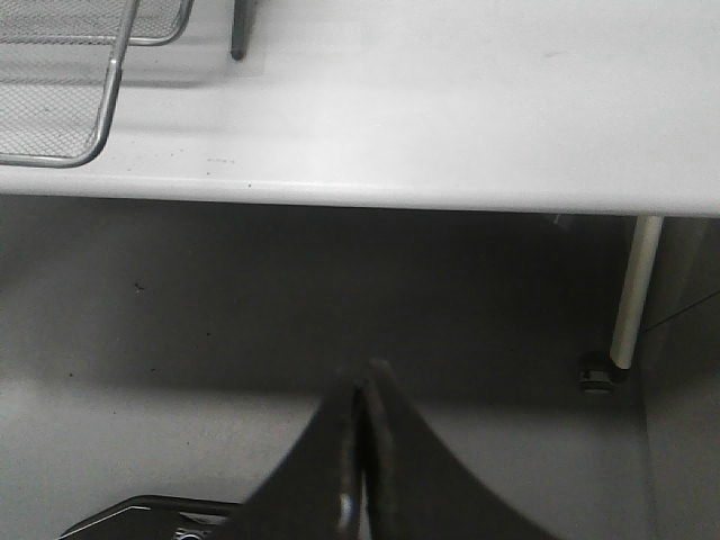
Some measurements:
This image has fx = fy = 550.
the spot at pixel 547,155 or the spot at pixel 423,440 farther away: spot at pixel 547,155
the spot at pixel 681,461 vs the spot at pixel 563,483 closest: spot at pixel 681,461
far object the spot at pixel 242,315 vs the spot at pixel 686,290: spot at pixel 242,315
depth to the spot at pixel 352,345 (centimeters): 112.5
the spot at pixel 547,155 → the spot at pixel 686,290 length (centimeters): 55.9
distance the spot at pixel 352,345 to the spot at pixel 242,315 (centimeters): 24.1
